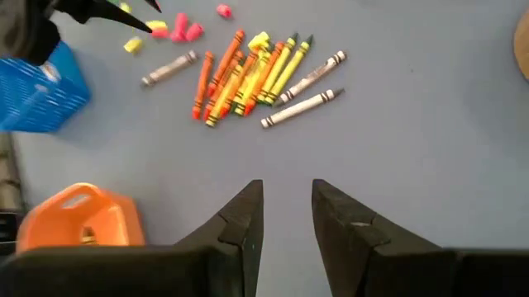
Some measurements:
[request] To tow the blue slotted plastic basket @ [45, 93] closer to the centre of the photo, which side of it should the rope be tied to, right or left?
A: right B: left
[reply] A
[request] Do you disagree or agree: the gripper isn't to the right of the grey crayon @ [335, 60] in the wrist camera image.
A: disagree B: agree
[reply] B
